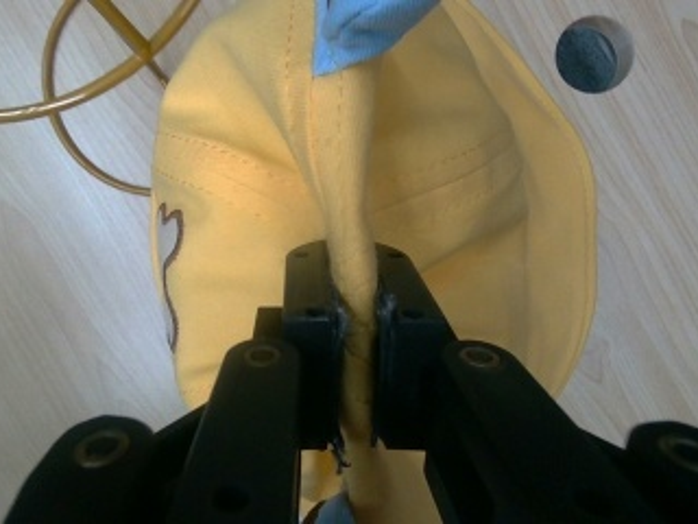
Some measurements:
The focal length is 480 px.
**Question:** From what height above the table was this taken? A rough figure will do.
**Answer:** 32 cm

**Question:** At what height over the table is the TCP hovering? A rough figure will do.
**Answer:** 21 cm

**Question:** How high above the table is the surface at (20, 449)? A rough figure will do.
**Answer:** 0 cm

